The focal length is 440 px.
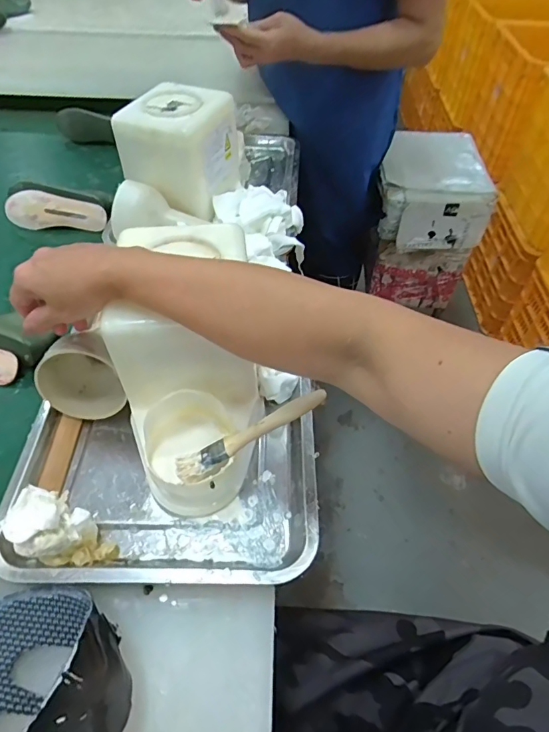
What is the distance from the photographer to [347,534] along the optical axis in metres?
1.196

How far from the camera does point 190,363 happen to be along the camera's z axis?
411mm

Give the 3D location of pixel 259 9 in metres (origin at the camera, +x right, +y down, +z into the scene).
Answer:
(-0.029, -0.693, 0.864)

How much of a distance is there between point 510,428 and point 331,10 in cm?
86.1

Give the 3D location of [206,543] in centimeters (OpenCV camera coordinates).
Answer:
(-6.3, 16.5, 41.2)

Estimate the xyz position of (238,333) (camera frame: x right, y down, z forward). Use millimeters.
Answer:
(-27, -25, 332)

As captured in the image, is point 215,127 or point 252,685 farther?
point 215,127

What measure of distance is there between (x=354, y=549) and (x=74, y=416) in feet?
2.998

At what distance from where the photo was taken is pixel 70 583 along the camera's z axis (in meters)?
0.372

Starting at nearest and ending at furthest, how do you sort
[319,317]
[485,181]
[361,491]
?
[319,317]
[485,181]
[361,491]

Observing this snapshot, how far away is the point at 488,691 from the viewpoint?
0.271m

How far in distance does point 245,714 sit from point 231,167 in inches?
27.79

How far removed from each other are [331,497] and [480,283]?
3.297 feet

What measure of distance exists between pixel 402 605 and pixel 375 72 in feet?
3.901

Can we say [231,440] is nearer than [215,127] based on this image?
Yes

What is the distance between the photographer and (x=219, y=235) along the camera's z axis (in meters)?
0.447

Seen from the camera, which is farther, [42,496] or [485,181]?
[485,181]

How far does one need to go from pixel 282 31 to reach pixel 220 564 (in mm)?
799

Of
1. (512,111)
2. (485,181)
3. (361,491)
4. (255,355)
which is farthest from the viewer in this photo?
(512,111)

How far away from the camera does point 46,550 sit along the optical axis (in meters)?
0.365

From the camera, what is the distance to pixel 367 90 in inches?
35.16

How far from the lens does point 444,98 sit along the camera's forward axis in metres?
2.047

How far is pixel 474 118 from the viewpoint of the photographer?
69.27 inches
